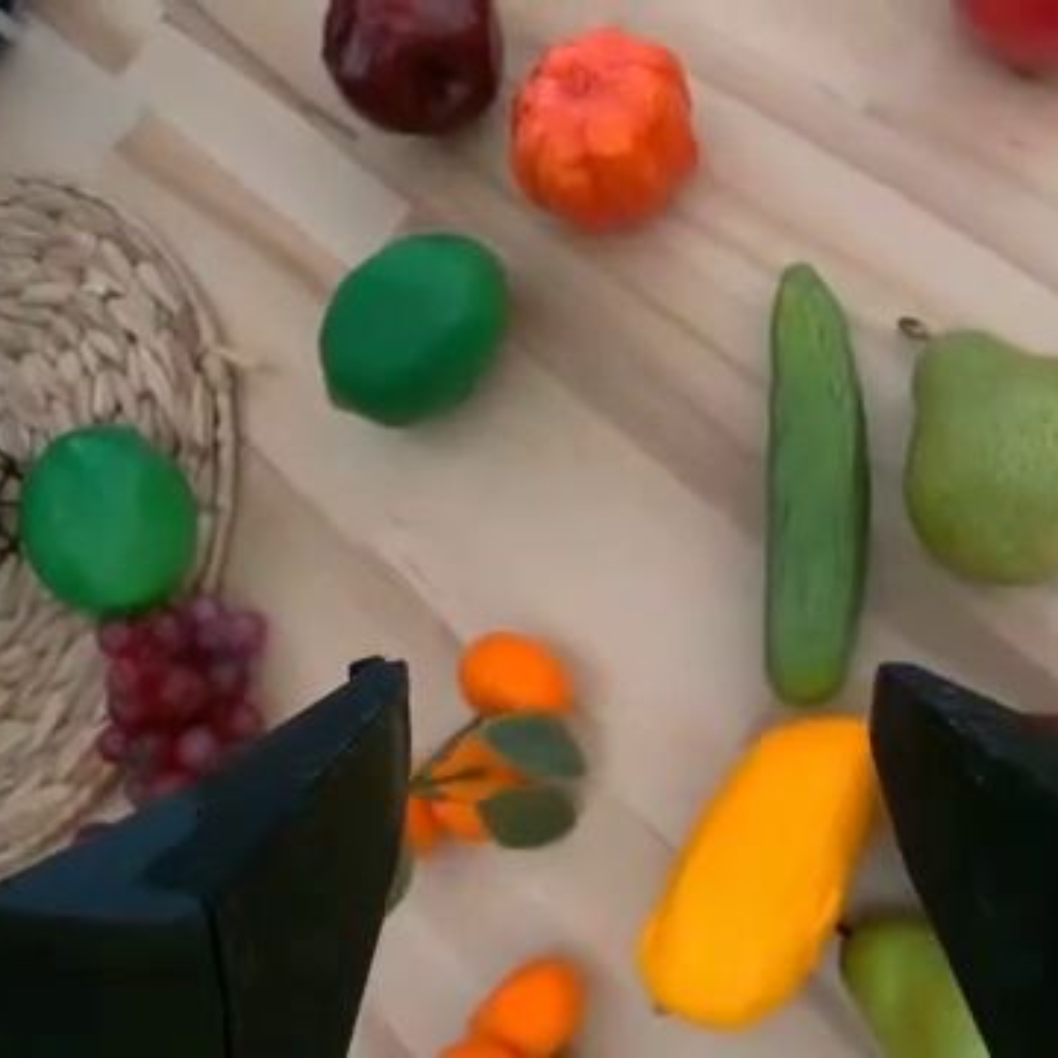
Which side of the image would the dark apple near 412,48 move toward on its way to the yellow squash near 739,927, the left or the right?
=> right
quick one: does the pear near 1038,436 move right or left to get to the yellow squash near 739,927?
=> left
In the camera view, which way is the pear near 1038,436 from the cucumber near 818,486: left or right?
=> right
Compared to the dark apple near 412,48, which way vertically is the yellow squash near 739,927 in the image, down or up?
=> down
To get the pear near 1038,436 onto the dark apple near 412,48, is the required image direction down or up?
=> up
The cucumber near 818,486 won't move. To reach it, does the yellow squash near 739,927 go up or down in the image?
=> up
